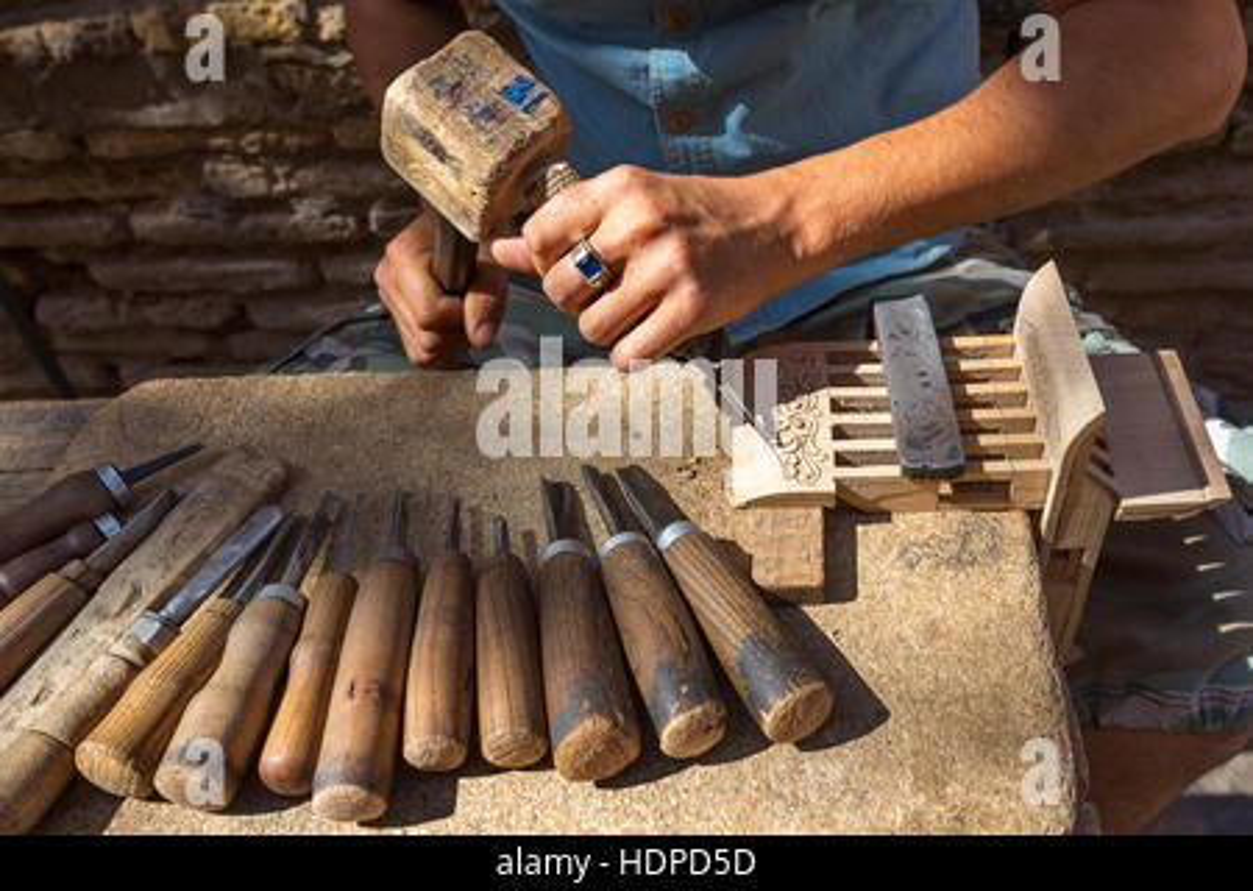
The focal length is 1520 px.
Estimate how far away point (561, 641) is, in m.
0.755
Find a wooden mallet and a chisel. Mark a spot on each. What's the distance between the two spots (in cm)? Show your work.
Wooden mallet: at (474, 146), depth: about 80.8 cm
Chisel: at (368, 686), depth: about 74.2 cm
Difference across the image: about 28.0 cm
Depth difference = 80.8 - 74.2 = 6.6 cm
Total distance = sqrt(difference across the image^2 + depth difference^2) = sqrt(28.0^2 + 6.6^2) = 28.8 cm
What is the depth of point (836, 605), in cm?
80.3
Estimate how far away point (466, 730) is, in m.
0.737
